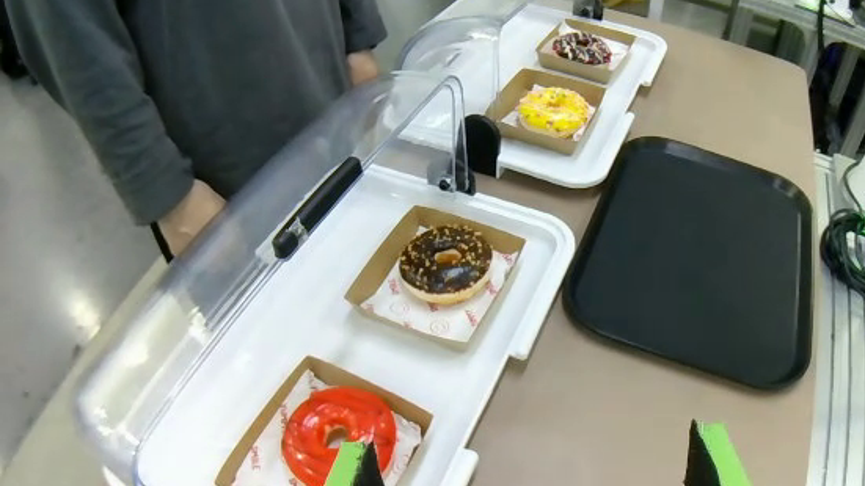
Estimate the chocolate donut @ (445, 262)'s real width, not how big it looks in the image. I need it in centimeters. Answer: Best guess: 8.9 cm.
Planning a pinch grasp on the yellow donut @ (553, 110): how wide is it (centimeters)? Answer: It's about 9.3 cm across.
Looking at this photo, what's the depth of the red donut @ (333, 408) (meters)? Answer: Close to 0.440 m.
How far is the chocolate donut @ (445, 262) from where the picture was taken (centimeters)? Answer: The camera is 55.6 cm from the chocolate donut @ (445, 262).
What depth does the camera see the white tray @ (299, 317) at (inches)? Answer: About 21.0 in.
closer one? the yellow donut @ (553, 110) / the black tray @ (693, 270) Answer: The black tray is in front.
